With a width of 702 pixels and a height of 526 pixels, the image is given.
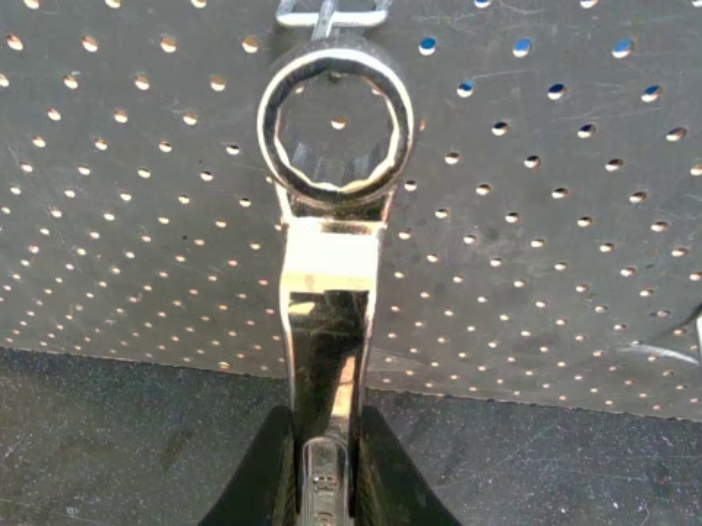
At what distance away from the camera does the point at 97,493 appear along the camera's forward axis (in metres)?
0.27

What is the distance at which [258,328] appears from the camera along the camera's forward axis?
0.26m

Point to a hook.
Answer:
(326,12)

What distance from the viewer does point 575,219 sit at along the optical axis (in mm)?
180

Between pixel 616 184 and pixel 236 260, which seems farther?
pixel 236 260

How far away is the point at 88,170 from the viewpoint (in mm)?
183

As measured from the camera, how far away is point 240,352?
28.8cm

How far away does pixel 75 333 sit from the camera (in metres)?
0.29

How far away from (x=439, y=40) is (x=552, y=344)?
0.17 metres

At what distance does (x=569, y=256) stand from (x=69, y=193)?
0.686ft

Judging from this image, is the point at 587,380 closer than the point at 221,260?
No

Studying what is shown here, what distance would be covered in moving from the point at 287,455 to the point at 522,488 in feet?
0.78

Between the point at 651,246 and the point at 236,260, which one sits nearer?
the point at 651,246

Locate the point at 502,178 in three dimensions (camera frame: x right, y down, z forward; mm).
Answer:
(52, -29, 169)

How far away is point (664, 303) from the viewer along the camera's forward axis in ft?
0.70

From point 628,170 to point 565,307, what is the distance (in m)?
0.08

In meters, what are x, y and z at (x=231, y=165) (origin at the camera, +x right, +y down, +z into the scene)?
(-0.045, -0.036, 0.174)

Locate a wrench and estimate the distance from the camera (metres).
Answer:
(326, 278), 0.073 metres

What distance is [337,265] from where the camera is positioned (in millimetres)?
74
